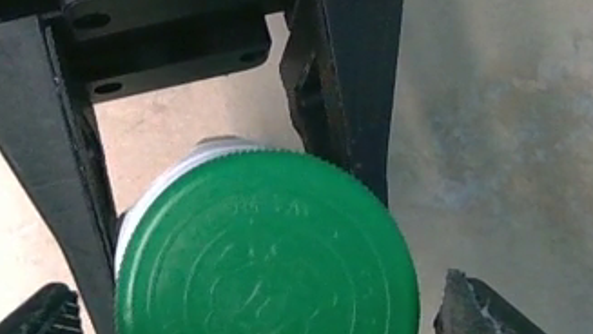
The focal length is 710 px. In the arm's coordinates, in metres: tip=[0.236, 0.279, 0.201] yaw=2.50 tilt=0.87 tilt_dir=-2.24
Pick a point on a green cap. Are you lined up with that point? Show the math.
Green cap: at (269, 296)
Going straight down, the gripper lands at: (261, 318)
Offset right in the picture: about 0.000 m
Offset up in the picture: about 0.003 m
Picture right, in the arm's axes = (cos(yaw), sin(yaw)) = (cos(2.50), sin(2.50)) = (-0.801, 0.598)
Picture up, in the arm's axes = (-sin(yaw), cos(yaw)) = (-0.598, -0.801)
Move = offset right * picture right + offset up * picture up = 0.000 * (-0.801, 0.598) + 0.003 * (-0.598, -0.801) = (-0.002, -0.002) m
Target = tip + move = (0.236, 0.279) + (-0.002, -0.002) = (0.234, 0.277) m
Distance to move = sqrt((-0.002)^2 + (-0.002)^2) = 0.003 m
Lined up (within 0.02 m)? 0.003 < 0.02, so yes
